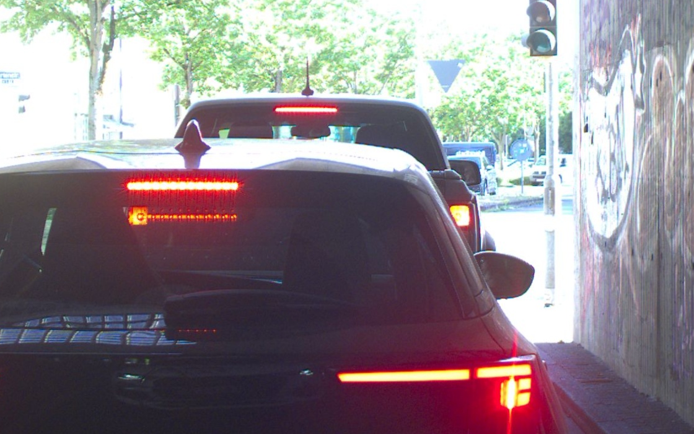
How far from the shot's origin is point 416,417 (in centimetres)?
430

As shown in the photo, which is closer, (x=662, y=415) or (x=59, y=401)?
(x=59, y=401)

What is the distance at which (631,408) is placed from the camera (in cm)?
1193

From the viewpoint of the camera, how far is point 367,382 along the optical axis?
441cm

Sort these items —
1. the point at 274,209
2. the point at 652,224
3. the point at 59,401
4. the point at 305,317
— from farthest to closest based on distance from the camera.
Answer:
1. the point at 652,224
2. the point at 274,209
3. the point at 305,317
4. the point at 59,401

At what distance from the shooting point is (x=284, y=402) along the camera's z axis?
4.34 metres

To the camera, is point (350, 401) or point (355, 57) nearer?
point (350, 401)

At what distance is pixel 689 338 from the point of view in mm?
11481

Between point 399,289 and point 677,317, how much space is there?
7344 mm

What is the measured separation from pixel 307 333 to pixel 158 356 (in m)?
0.31

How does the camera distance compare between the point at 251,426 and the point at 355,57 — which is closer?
the point at 251,426

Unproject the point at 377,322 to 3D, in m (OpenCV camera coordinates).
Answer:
(0.07, 0.22, 4.54)

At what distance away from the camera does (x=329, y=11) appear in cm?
7724

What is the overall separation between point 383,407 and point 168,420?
448 mm

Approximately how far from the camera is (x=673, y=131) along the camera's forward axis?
12.1 meters

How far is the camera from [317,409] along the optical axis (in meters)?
4.35

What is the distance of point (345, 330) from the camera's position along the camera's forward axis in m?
4.48

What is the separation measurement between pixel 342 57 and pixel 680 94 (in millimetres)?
66216

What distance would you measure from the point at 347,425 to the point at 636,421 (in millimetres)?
7230

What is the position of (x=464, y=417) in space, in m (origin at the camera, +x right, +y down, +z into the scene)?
(0.24, 0.40, 4.33)

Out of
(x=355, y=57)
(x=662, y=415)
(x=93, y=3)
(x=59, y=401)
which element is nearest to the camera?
(x=59, y=401)

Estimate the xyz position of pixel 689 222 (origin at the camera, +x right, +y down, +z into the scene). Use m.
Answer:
(1.87, 0.03, 11.53)

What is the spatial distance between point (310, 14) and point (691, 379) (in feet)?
219
